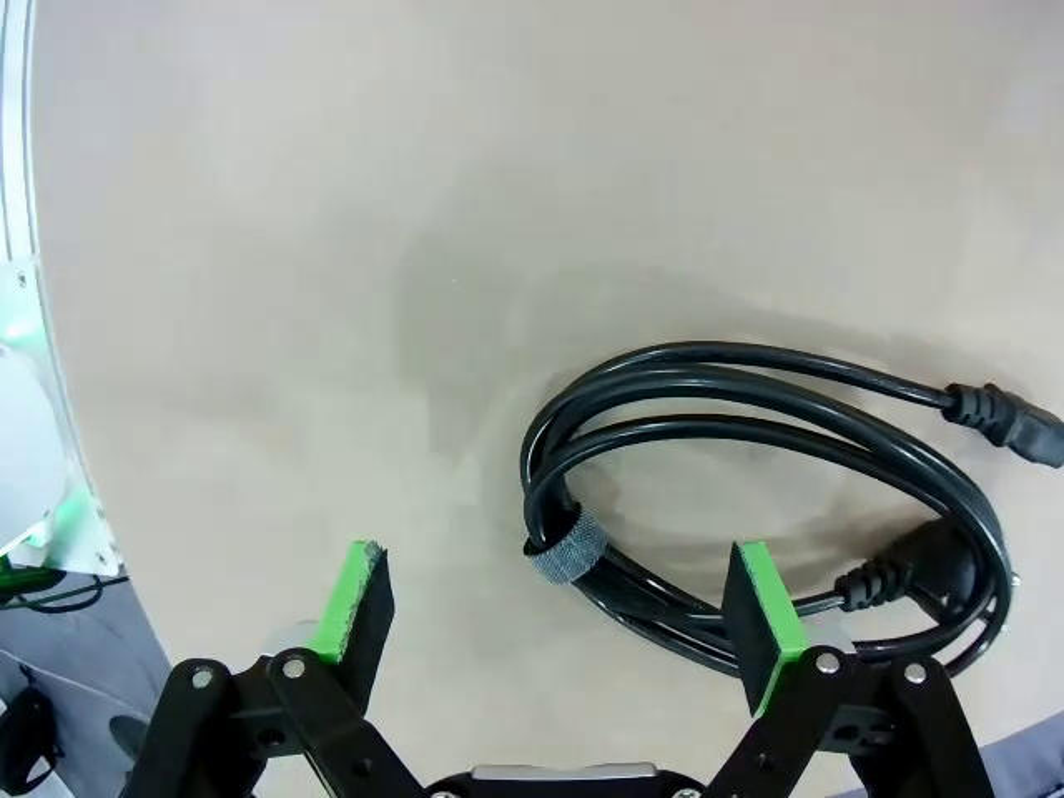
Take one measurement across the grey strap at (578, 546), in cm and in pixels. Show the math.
True size ≈ 2.1 cm
Edge pixels: (543, 576), (602, 527)
Size in the image = √((602 − 543)² + (576 − 527)²) = 77 px
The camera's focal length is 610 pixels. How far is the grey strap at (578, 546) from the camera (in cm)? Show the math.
Depth = focal length × true size / size in the image = 610 × 2.1 / 77 = 16.6 cm
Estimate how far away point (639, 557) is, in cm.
18.6
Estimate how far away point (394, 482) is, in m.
0.18
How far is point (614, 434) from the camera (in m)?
0.16
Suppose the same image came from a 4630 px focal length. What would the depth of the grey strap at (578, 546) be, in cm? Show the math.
Depth = focal length × true size / size in the image = 4630 × 2.1 / 77 = 126.3 cm
